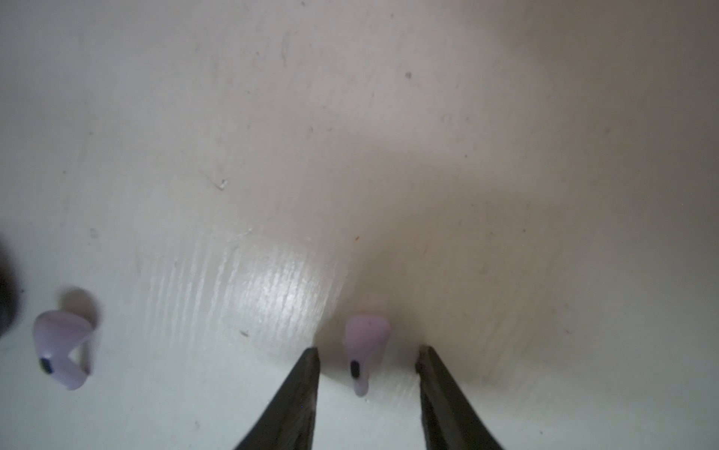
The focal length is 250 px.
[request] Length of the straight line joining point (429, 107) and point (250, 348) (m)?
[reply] About 0.105 metres
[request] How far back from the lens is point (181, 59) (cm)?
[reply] About 7.7 centimetres
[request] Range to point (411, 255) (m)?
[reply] About 0.090 metres
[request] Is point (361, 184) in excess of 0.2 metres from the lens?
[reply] No
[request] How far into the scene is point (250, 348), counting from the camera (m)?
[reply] About 0.098 metres
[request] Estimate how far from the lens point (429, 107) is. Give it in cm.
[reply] About 7.9 centimetres
